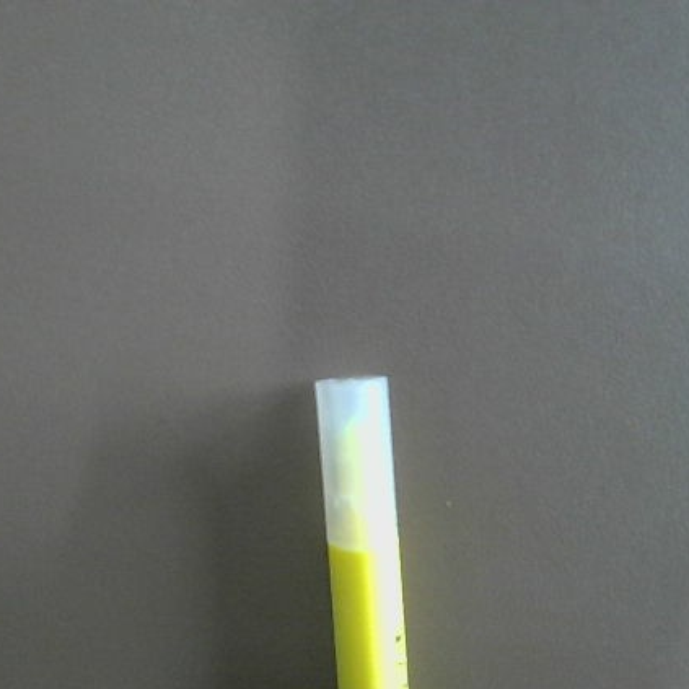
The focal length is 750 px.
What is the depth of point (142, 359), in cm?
16.7
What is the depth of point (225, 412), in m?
0.168
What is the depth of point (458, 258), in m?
0.167
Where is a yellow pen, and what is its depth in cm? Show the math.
Pixel: (351, 403)
Opposite edges: (331, 582), (399, 577)
Apparent span = √((399 − 331)² + (582 − 577)²) = 68 px
Actual span ≈ 1.5 cm
Distance = focal length × actual span / apparent span = 750 × 1.5 / 68 = 16.5 cm
